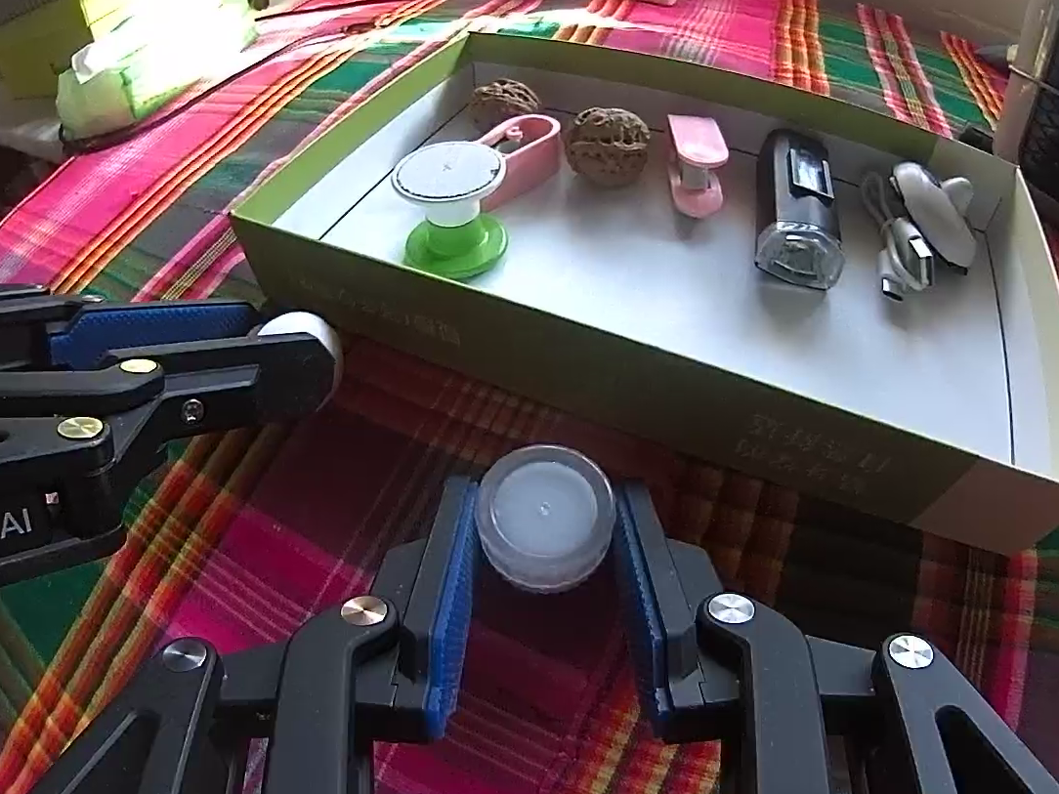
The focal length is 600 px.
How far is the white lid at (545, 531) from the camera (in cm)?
11.8
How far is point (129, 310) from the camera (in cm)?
12.3
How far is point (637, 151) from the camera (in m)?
0.203
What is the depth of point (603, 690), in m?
0.110
